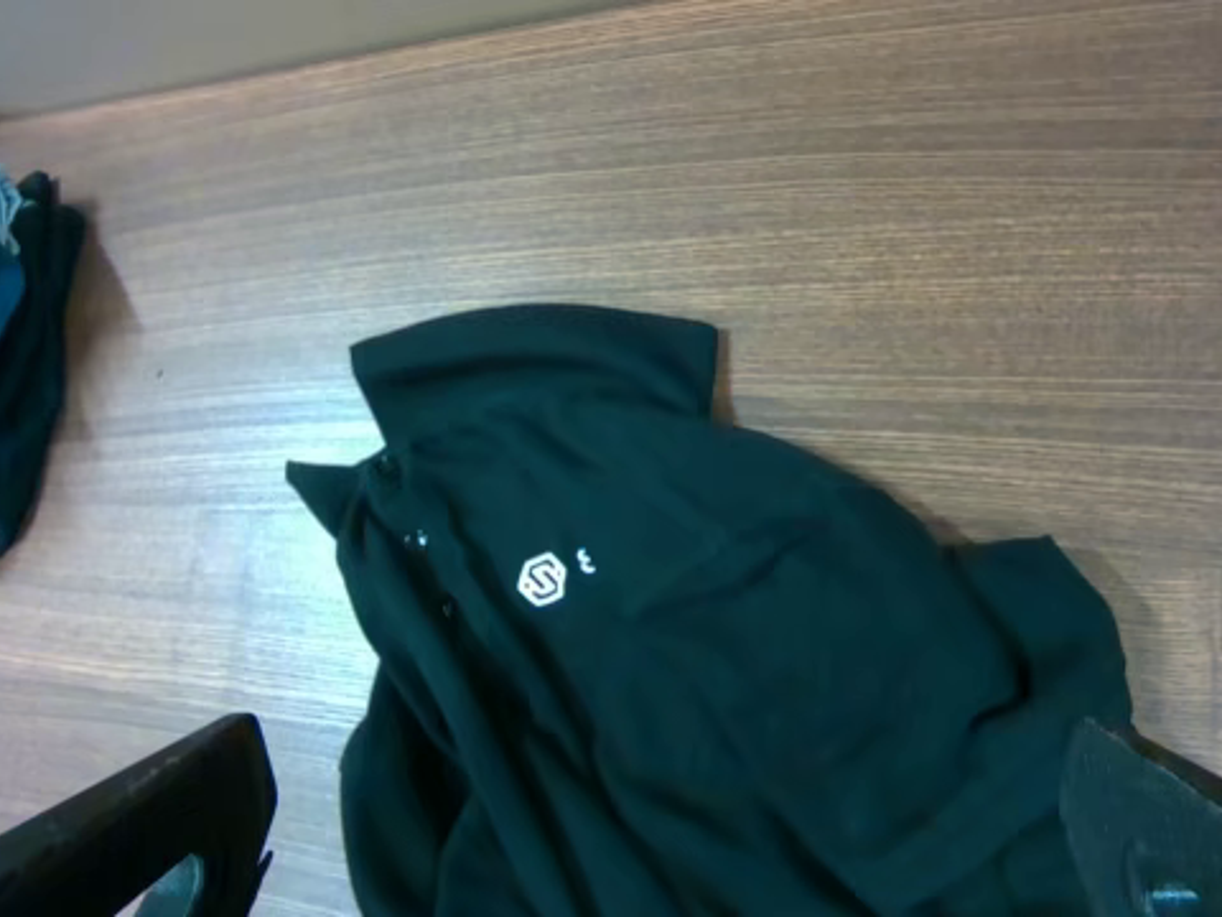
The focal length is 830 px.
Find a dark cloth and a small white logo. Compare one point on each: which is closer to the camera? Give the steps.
Dark cloth: at (747, 727), depth ≈ 32.9 cm
Small white logo: at (543, 576), depth ≈ 37.4 cm
Depths: 32.9 < 37.4
Closer to the camera: dark cloth
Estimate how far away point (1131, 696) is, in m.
0.294
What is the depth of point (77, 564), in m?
0.475
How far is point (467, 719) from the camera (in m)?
0.351
